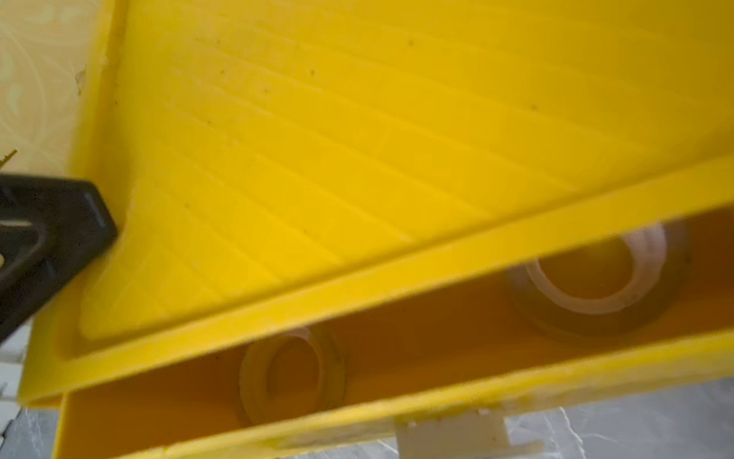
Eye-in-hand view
(1) How much distance lies between point (465,53) and point (194,211), point to point (m)?
Solution: Roughly 0.068 meters.
(2) From the camera, how far is point (579,114) (m)?
Solution: About 0.067 meters.
(3) Depth estimate for point (453,175), please. Report lengths in m.
Solution: That's 0.071 meters.
